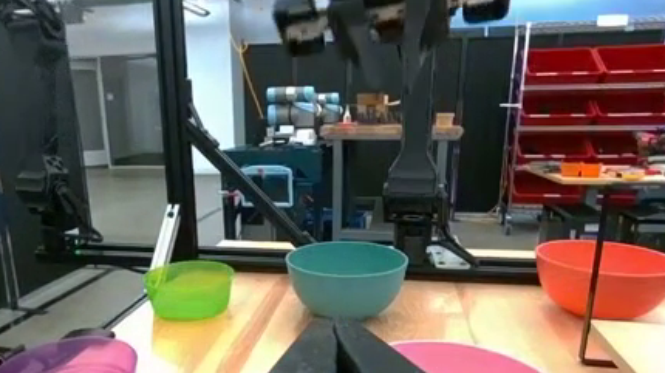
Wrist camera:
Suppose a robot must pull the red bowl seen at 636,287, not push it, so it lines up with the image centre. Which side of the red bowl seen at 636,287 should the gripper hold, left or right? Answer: left
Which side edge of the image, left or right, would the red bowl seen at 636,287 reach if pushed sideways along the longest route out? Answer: left
